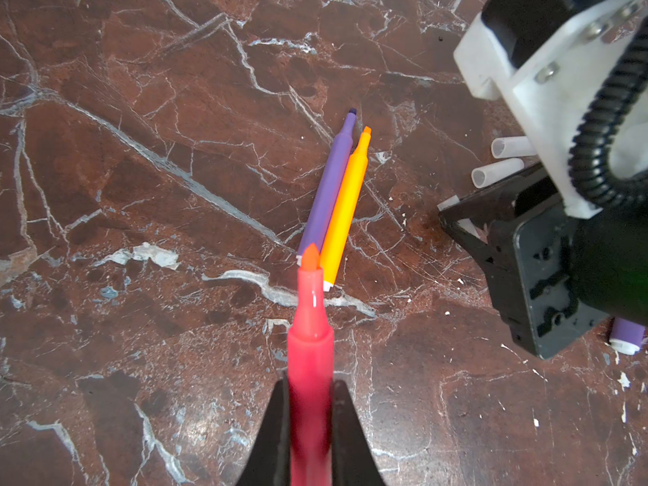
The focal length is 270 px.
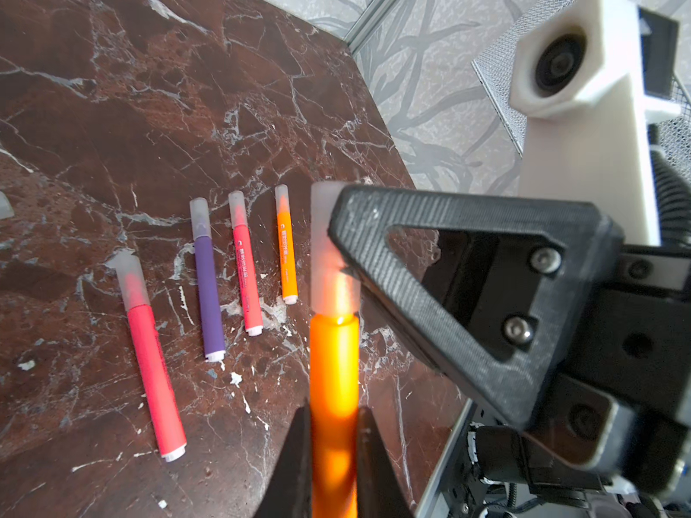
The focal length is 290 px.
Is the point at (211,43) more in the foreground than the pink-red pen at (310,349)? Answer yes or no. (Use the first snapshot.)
No.

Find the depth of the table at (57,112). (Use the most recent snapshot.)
21.8 centimetres.

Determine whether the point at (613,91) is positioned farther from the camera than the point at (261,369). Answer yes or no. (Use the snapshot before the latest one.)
No.

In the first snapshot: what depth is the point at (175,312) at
18.3 centimetres.

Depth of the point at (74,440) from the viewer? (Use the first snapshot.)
16.4 centimetres.

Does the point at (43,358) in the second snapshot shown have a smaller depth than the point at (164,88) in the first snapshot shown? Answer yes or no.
Yes.

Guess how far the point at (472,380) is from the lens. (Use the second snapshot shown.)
8.4 centimetres.

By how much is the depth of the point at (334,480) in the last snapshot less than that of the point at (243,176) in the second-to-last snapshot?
13.9 centimetres.

